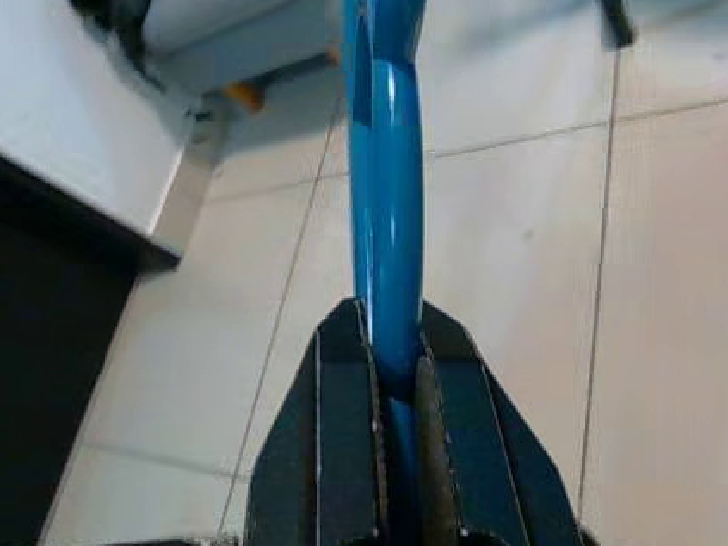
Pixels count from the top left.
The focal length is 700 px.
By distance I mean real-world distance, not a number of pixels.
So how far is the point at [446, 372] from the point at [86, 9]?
~131.9 centimeters.
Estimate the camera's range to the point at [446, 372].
~8.1 centimeters.
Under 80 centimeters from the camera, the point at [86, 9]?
No.
